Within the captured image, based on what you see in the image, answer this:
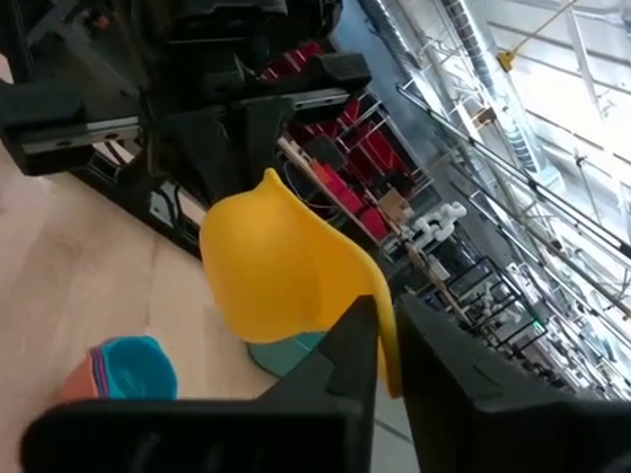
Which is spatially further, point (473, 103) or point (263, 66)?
point (473, 103)

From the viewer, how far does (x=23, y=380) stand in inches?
13.61

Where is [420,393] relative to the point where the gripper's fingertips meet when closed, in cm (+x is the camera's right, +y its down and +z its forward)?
(0.3, 1.0, -2.9)

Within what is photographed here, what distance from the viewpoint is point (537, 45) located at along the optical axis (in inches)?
138.00

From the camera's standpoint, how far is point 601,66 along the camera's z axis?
10.189ft

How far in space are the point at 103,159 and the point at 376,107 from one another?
13.788 feet

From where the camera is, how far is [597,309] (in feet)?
15.096

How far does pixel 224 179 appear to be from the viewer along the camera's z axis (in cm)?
20.2

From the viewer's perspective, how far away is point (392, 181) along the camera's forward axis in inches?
170.89

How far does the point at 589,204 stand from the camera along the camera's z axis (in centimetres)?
438.4

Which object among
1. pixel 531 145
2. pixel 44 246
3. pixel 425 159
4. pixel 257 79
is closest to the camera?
pixel 257 79

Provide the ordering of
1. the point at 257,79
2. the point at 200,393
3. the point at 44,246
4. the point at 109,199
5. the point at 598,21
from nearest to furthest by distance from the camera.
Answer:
the point at 257,79 → the point at 44,246 → the point at 200,393 → the point at 109,199 → the point at 598,21

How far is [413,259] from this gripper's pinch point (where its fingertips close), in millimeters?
3608

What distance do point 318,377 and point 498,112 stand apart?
15.780ft

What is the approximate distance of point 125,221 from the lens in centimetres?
61.4

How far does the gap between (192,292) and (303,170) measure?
2737 millimetres

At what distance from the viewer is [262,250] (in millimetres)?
147

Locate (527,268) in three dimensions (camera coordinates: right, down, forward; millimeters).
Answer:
(2550, 387, 4950)

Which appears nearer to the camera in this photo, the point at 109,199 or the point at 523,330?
the point at 109,199

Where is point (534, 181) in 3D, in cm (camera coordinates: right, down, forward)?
(239.4, -59.7, 450.9)

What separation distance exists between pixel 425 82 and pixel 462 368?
16.597 ft

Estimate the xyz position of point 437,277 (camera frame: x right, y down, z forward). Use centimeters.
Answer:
(109.3, 37.2, 376.0)

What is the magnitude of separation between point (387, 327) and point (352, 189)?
3.638 m

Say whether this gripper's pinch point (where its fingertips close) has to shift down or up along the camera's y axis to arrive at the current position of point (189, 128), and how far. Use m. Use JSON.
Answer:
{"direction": "up", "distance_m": 0.068}

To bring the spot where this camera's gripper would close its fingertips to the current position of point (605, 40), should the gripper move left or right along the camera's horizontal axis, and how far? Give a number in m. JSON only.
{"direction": "right", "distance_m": 2.050}

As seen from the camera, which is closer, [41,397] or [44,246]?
[41,397]

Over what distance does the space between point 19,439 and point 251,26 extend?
0.325 m
